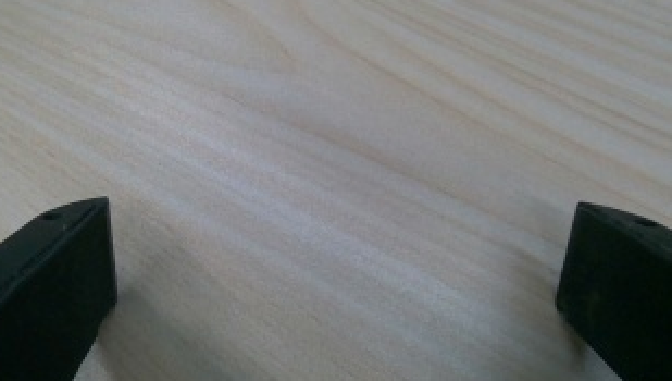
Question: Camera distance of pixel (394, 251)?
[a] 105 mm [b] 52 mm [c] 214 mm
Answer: a

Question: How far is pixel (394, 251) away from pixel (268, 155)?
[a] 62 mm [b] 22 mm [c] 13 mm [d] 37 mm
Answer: d

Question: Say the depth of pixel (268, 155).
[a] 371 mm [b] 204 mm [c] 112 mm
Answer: c

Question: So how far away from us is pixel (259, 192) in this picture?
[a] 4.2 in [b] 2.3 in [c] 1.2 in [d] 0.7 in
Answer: a

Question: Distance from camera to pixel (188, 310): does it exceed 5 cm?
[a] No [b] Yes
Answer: b

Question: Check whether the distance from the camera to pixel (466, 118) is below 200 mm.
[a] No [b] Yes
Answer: b

